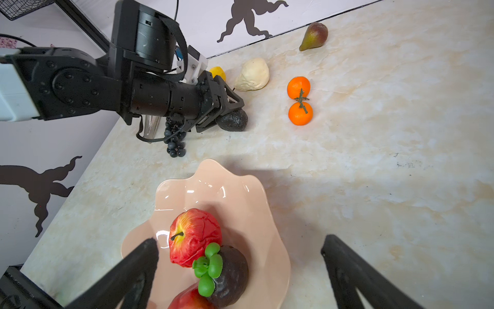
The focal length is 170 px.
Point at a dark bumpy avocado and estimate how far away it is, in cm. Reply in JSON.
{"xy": [232, 121], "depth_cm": 34.6}
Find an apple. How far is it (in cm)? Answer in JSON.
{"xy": [194, 229], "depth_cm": 22.7}
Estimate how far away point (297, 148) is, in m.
0.31
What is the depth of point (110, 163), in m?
0.54
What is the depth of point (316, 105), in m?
0.34
